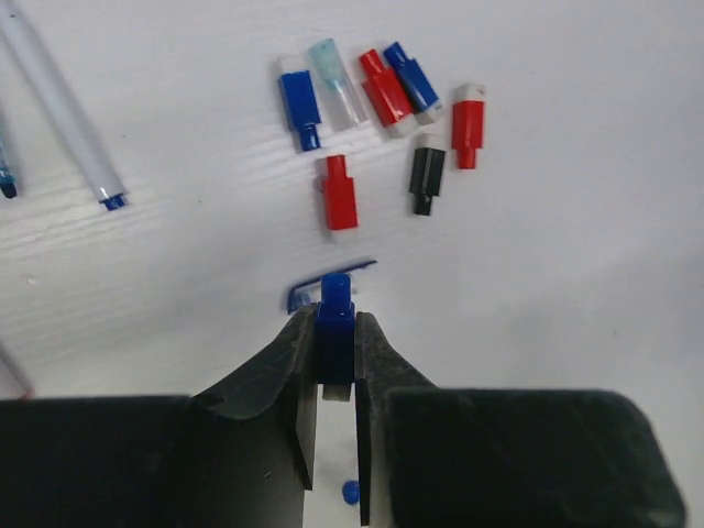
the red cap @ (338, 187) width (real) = 1.4 cm
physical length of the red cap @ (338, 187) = 3.2 cm
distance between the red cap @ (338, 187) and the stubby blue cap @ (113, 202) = 9.3 cm
